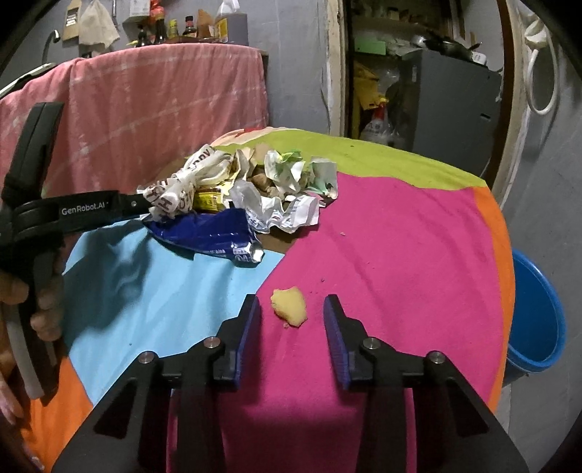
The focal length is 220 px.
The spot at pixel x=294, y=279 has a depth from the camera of 139 mm.
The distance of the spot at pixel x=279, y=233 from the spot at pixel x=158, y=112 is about 338 mm.
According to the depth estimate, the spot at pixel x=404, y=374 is 60 mm from the camera.
